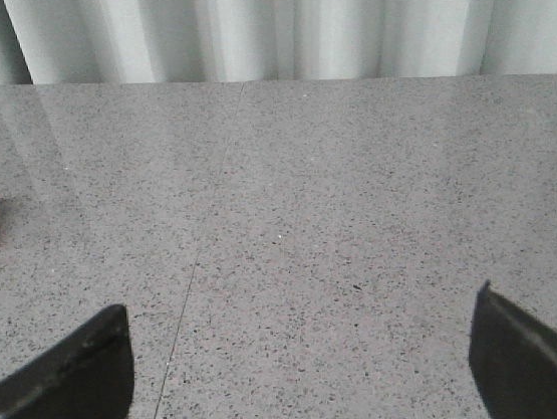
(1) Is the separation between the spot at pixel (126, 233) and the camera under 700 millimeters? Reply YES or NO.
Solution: YES
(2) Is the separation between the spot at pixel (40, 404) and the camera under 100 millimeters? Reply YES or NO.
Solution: YES
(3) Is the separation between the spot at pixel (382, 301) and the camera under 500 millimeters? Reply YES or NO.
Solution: YES
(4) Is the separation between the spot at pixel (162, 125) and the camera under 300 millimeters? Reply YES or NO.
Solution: NO
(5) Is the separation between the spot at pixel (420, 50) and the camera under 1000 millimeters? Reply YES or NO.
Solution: YES
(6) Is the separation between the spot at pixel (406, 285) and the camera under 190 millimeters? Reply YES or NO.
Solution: NO
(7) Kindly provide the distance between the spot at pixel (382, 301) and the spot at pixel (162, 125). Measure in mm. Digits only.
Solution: 340
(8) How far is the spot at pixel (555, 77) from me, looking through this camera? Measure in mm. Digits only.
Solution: 619
